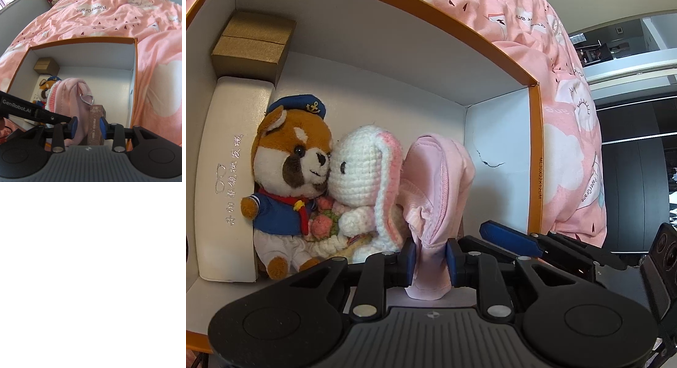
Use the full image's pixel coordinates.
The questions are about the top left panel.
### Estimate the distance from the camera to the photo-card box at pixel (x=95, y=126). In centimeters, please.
17.5 cm from the camera.

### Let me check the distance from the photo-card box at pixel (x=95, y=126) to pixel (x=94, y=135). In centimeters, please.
Just about 1.7 cm.

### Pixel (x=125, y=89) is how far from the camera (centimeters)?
Close to 25.3 cm.

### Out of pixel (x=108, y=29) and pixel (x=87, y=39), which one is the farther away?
Pixel (x=108, y=29), I'd say.

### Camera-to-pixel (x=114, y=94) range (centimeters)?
It's 25.6 cm away.

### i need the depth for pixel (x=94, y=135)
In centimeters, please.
I'd estimate 16.7 cm.

